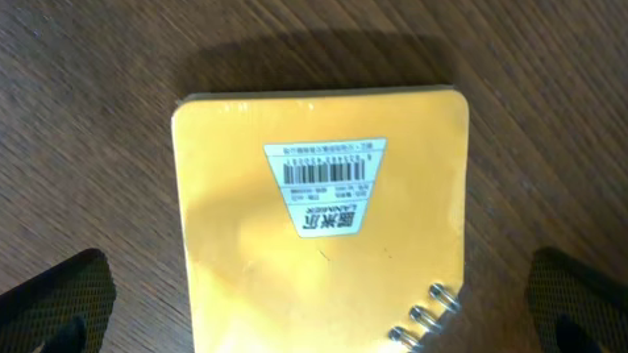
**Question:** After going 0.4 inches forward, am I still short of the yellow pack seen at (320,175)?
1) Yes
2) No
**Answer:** 1

